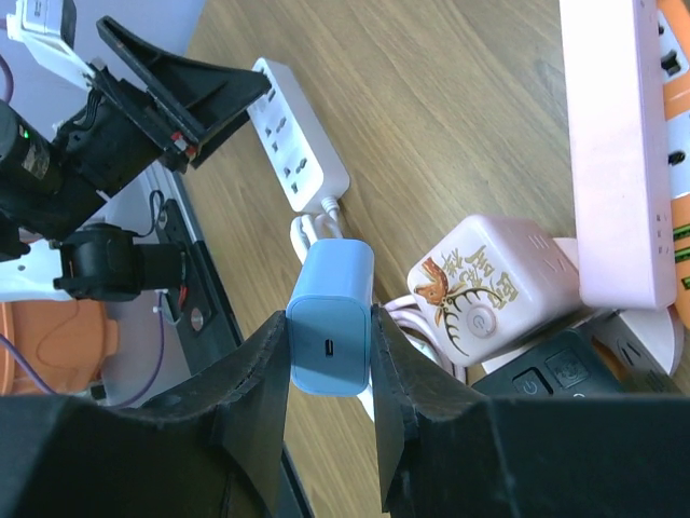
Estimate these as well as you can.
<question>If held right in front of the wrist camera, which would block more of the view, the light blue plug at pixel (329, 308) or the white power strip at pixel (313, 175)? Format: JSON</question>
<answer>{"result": "the white power strip"}</answer>
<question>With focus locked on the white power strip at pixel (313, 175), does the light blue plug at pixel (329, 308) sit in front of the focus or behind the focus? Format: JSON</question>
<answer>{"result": "in front of the focus"}</answer>
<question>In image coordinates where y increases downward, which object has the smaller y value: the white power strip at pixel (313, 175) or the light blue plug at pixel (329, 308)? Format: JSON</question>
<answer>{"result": "the white power strip"}</answer>
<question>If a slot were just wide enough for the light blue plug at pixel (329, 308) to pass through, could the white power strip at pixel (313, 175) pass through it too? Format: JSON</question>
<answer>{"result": "no"}</answer>
